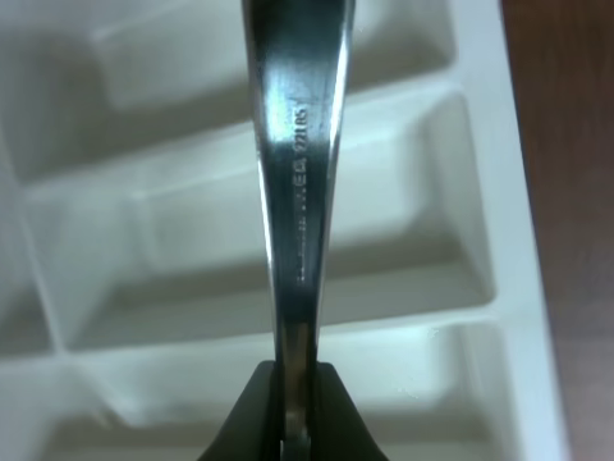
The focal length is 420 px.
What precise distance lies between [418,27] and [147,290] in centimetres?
22.4

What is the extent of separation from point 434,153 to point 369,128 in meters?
0.036

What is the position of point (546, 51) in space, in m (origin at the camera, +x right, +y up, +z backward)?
(0.118, 0.088, -0.207)

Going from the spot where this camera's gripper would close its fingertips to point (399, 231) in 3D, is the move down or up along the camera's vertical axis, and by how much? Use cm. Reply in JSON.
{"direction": "up", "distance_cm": 3.4}

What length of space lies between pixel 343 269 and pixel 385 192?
0.050 meters

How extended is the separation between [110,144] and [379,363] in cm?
21.8

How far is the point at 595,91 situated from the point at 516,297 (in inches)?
4.38

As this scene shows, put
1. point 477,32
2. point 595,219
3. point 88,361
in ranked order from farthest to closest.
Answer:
point 88,361, point 595,219, point 477,32

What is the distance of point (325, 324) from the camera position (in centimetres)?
20.6

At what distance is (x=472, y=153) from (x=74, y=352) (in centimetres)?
24.3

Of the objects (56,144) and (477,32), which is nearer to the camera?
(477,32)

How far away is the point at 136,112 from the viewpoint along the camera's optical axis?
0.259 m

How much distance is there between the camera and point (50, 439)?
0.943 feet

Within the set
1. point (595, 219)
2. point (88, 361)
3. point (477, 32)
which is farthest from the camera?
point (88, 361)

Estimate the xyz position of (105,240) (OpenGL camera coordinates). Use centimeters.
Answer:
(-13.4, -0.6, -27.0)

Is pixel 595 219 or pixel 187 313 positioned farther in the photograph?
pixel 187 313

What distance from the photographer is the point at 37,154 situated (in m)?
0.242

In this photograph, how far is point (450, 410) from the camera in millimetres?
239

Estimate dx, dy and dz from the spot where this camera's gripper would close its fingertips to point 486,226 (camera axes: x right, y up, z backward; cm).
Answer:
(8.2, 3.6, -8.8)

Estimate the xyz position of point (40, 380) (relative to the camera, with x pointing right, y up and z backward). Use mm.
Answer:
(-189, -107, -285)

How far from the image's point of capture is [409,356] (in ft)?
0.797

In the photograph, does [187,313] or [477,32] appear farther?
[187,313]

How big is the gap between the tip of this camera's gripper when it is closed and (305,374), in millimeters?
12

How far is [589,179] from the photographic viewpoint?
0.211 m

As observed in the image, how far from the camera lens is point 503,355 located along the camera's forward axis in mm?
190

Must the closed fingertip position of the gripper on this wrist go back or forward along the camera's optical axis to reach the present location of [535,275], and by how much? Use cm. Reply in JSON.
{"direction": "forward", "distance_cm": 8.5}

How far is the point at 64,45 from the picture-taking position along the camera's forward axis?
25.2cm
